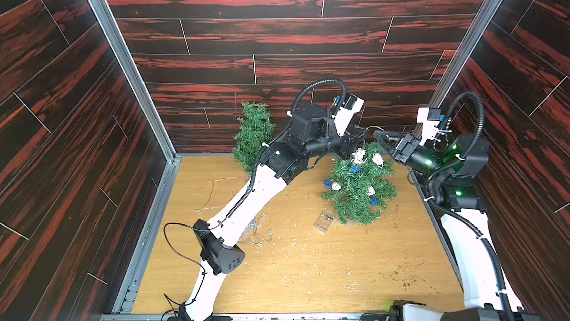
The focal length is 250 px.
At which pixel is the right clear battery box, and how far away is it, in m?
(324, 220), 0.984 m
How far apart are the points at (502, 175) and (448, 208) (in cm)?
39.6
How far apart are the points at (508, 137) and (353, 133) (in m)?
0.507
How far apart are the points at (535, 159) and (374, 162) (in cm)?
39.2
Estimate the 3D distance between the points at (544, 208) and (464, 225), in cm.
34.8
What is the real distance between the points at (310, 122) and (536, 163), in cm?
62.0
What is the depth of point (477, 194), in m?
0.499
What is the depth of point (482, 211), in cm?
47.9
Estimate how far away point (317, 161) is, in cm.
61.7
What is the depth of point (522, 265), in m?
0.668
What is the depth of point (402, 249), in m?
0.918
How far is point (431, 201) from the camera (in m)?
0.523
